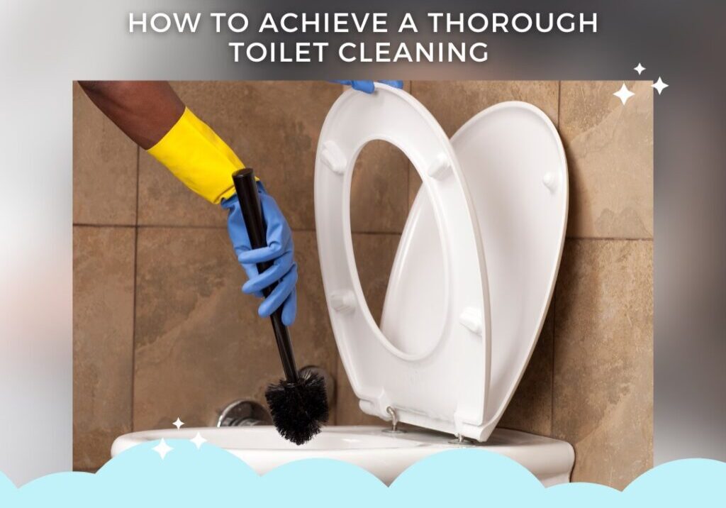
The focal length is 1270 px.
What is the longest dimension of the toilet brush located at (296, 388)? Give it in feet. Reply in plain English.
1.1ft or so.
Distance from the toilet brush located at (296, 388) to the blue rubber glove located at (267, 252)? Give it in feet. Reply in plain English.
Straight line: 0.6ft.
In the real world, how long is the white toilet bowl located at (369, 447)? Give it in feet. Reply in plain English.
Around 1.8ft, longest side.
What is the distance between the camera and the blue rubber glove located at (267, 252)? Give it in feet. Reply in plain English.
That's 5.1ft.
